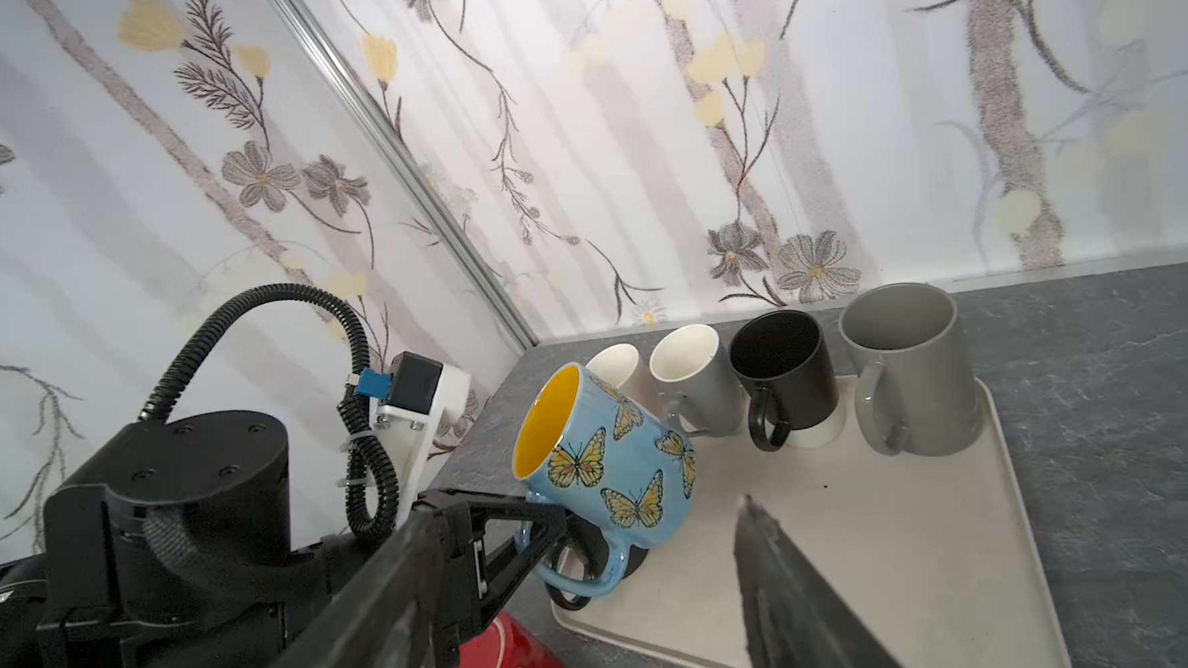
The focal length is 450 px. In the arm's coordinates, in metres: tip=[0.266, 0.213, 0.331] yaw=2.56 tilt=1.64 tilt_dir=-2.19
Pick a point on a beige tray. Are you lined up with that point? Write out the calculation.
Beige tray: pixel (901, 552)
Where the gripper would land if it went straight down: below the picture
Error right in the picture ≈ 0.088 m
Error up in the picture ≈ 0.176 m
Picture right, in the arm's axes = (cos(yaw), sin(yaw)) = (cos(2.56), sin(2.56)) = (-0.836, 0.549)
Picture up, in the arm's axes = (-sin(yaw), cos(yaw)) = (-0.549, -0.836)
Move = error right × picture right + error up × picture up = 0.088 × (-0.836, 0.549) + 0.176 × (-0.549, -0.836) = (-0.170, -0.099) m
Goal = tip + move = (0.266, 0.213) + (-0.170, -0.099) = (0.096, 0.114) m
Distance to move = √((-0.170)² + (-0.099)²) = 0.197 m
Lined up (within 0.02 m)? 0.197 ≥ 0.02, so no
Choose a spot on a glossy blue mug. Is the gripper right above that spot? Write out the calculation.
Glossy blue mug: pixel (609, 449)
Where the gripper would land if it went straight down: below the picture
Error right in the picture ≈ -0.048 m
Error up in the picture ≈ 0.164 m
Picture right, in the arm's axes = (cos(yaw), sin(yaw)) = (cos(2.56), sin(2.56)) = (-0.836, 0.549)
Picture up, in the arm's axes = (-sin(yaw), cos(yaw)) = (-0.549, -0.836)
Move = error right × picture right + error up × picture up = -0.048 × (-0.836, 0.549) + 0.164 × (-0.549, -0.836) = (-0.050, -0.163) m
Goal = tip + move = (0.266, 0.213) + (-0.050, -0.163) = (0.216, 0.050) m
Distance to move = √((-0.050)² + (-0.163)²) = 0.170 m
Lined up (within 0.02 m)? 0.170 ≥ 0.02, so no
